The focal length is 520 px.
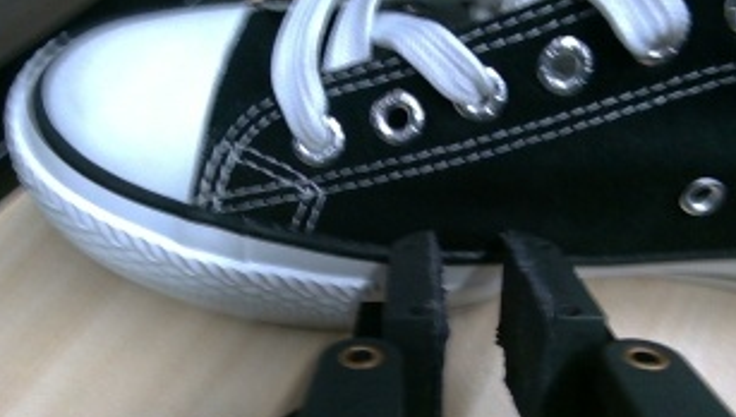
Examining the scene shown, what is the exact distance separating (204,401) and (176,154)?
5.9 cm

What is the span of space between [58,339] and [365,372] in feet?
0.347

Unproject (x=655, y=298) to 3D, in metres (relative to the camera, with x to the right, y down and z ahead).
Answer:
(0.079, 0.025, 0.135)

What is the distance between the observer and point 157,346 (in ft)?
0.444

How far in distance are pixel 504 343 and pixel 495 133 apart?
4.7cm

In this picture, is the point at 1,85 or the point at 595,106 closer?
the point at 595,106

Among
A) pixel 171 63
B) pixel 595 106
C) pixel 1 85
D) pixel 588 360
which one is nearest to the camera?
pixel 588 360

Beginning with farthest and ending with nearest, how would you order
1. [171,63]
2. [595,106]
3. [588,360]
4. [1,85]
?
[1,85] → [171,63] → [595,106] → [588,360]

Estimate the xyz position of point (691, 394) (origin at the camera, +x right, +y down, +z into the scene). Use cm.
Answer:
(3.9, 2.2, 5.8)

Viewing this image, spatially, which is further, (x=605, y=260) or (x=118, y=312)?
(x=118, y=312)

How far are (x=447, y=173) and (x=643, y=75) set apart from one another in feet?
0.155

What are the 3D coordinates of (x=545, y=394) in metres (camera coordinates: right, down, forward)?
(0.026, 0.027, 0.073)

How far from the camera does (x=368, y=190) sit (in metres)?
0.121

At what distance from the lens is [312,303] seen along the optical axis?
0.118m

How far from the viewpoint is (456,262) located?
10.6 cm

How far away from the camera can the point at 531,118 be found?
4.44 inches

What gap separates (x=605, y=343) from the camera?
0.228 ft

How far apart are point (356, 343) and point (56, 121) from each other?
10.0cm

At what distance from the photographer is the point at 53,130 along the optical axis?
13.0 centimetres

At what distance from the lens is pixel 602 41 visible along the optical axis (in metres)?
0.107

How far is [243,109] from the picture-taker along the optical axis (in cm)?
12.4

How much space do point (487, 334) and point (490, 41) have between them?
0.231ft
